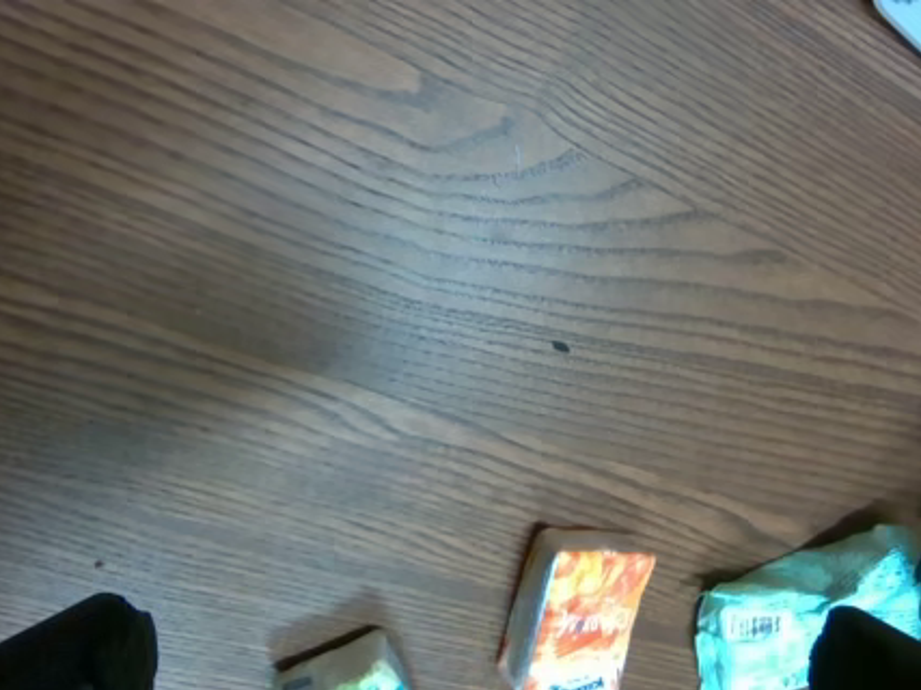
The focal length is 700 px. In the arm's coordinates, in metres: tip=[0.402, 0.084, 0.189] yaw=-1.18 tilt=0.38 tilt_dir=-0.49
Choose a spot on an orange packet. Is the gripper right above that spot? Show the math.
Orange packet: at (585, 578)
Where the gripper would land: (328, 372)
Gap right in the picture: about 0.105 m
Gap up in the picture: about -0.093 m
Picture right, in the arm's axes = (cos(yaw), sin(yaw)) = (cos(-1.18), sin(-1.18)) = (0.381, -0.925)
Picture up, in the arm's axes = (-sin(yaw), cos(yaw)) = (0.925, 0.381)
Move = gap right * picture right + gap up * picture up = 0.105 * (0.381, -0.925) + (-0.093) * (0.925, 0.381) = (-0.046, -0.133) m
New position = tip + move = (0.402, 0.084) + (-0.046, -0.133) = (0.356, -0.049) m
Distance to move = sqrt((-0.046)^2 + (-0.133)^2) = 0.141 m
Lined up (within 0.02 m)? 0.141 >= 0.02, so no
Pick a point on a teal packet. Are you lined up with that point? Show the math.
Teal packet: at (762, 613)
Where the gripper would land: (328, 372)
Gap right in the picture: about 0.202 m
Gap up in the picture: about -0.127 m
Picture right, in the arm's axes = (cos(yaw), sin(yaw)) = (cos(-1.18), sin(-1.18)) = (0.381, -0.925)
Picture up, in the arm's axes = (-sin(yaw), cos(yaw)) = (0.925, 0.381)
Move = gap right * picture right + gap up * picture up = 0.202 * (0.381, -0.925) + (-0.127) * (0.925, 0.381) = (-0.041, -0.235) m
New position = tip + move = (0.402, 0.084) + (-0.041, -0.235) = (0.361, -0.151) m
Distance to move = sqrt((-0.041)^2 + (-0.235)^2) = 0.239 m
Lined up (within 0.02 m)? 0.239 >= 0.02, so no
